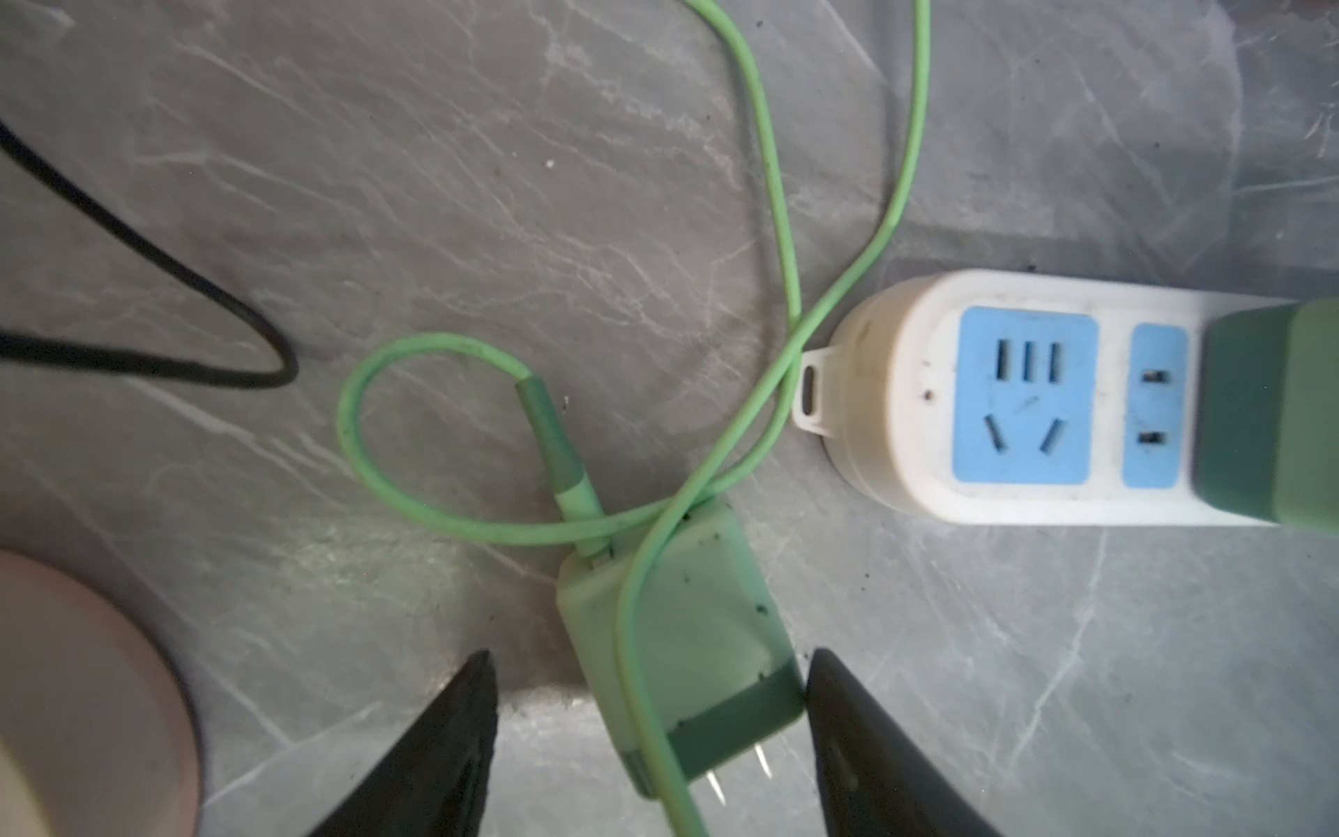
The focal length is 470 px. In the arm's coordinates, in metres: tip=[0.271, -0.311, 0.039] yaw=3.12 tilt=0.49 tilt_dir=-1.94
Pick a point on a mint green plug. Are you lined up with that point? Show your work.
Mint green plug: pixel (674, 637)
Where the gripper would land: (656, 675)
Error right in the picture ≈ 0.003 m
Error up in the picture ≈ 0.008 m
Picture right, in the arm's axes = (cos(yaw), sin(yaw)) = (cos(3.12), sin(3.12)) = (-1.000, 0.022)
Picture up, in the arm's axes = (-sin(yaw), cos(yaw)) = (-0.022, -1.000)
Move = error right × picture right + error up × picture up = 0.003 × (-1.000, 0.022) + 0.008 × (-0.022, -1.000) = (-0.003, -0.008) m
New position = tip + move = (0.271, -0.311) + (-0.003, -0.008) = (0.268, -0.319) m
Length of the move = √((-0.003)² + (-0.008)²) = 0.009 m
Lined up (within 0.02 m)? 0.009 < 0.02, so yes
